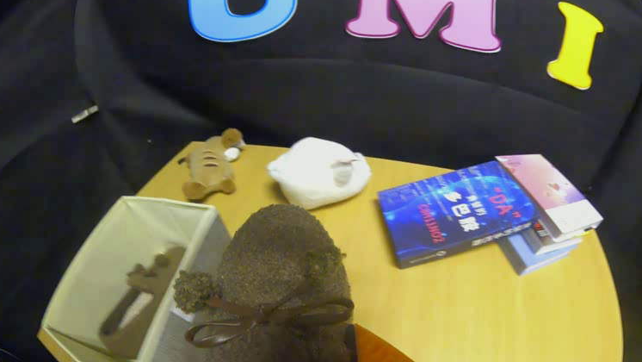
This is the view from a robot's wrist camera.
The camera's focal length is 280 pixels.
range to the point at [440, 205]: 18.3 inches
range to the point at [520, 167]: 19.5 inches
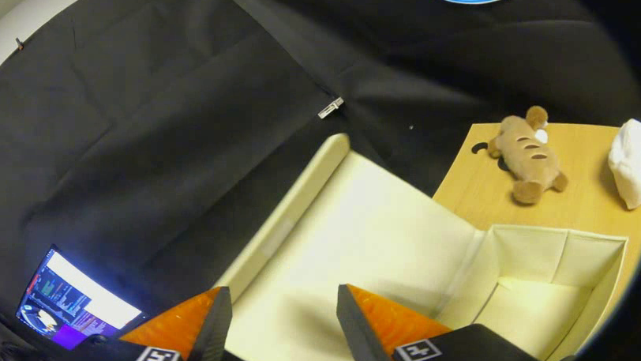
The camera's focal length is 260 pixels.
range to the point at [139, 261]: 25.5 inches
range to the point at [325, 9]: 25.3 inches
